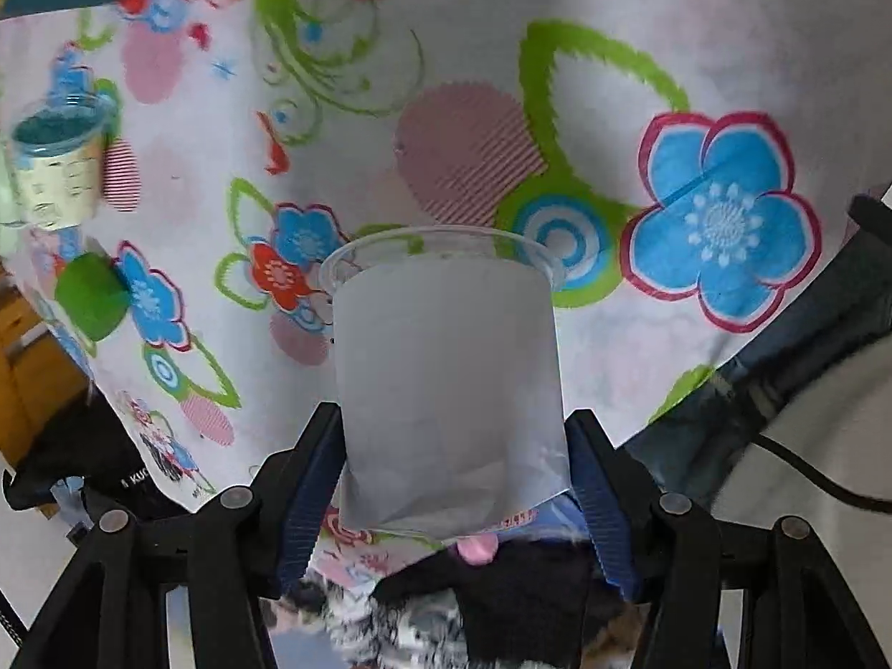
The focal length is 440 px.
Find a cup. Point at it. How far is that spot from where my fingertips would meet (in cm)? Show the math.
Where the fingertips would meet: at (450, 414), depth ≈ 13.1 cm
Cup: at (448, 386), depth ≈ 9.7 cm
Ahead = object depth − fingertip depth = 9.7 − 13.1 = -3.4 cm
Right of the fingertips ≈ 0.0 cm
Down from the fingertips ≈ -1.6 cm
Total distance = √(ahead² + right² + down²) = √((-3.4)² + 0.0² + (-1.6)²) = 3.8 cm
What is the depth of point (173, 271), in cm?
24.4
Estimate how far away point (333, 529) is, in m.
0.331
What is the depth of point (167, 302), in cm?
26.0
